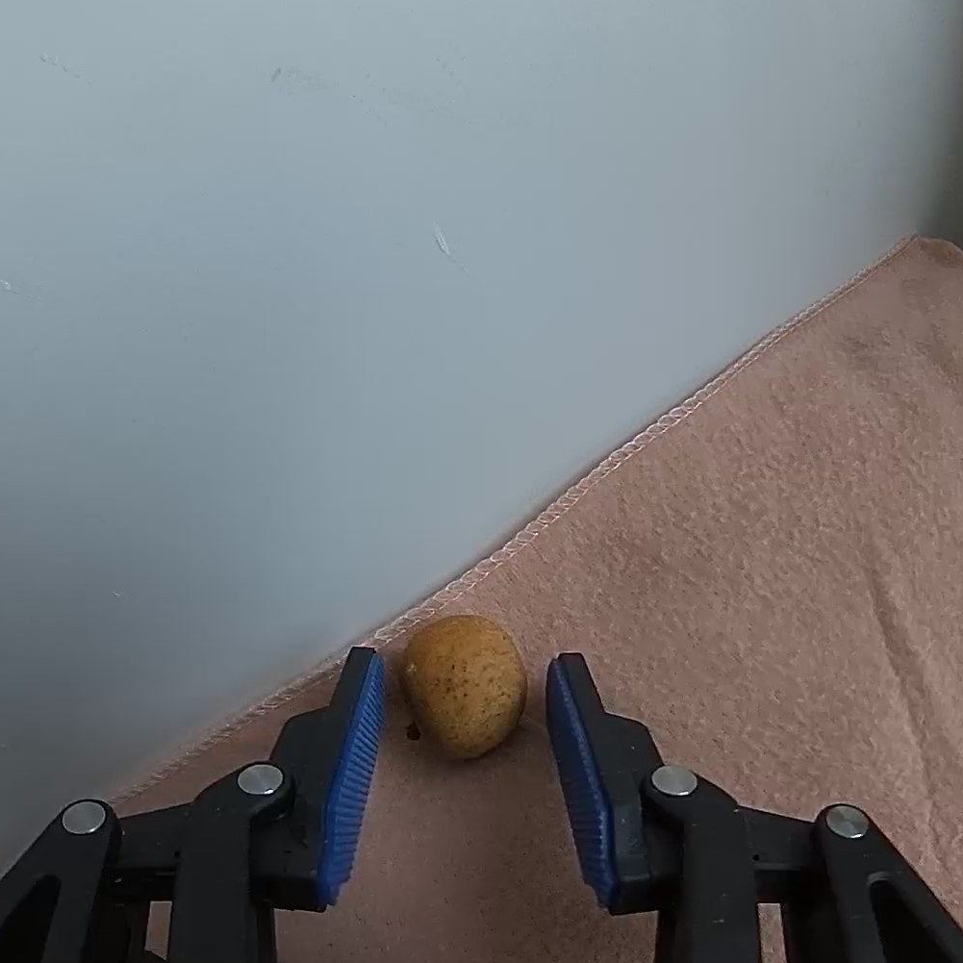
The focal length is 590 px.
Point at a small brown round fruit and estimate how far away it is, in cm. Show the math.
Location: (463, 668)
Endpoints: (441, 619), (490, 748)
Span in the image = √((490 - 441)² + (748 - 619)²) = 138 px
Actual span ≈ 2.8 cm
Depth = focal length × actual span / span in the image = 590 × 2.8 / 138 = 12.0 cm
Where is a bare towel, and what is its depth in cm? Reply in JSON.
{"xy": [912, 568], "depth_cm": 10.2}
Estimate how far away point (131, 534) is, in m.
0.095
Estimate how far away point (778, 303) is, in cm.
14.1
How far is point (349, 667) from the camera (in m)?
0.109
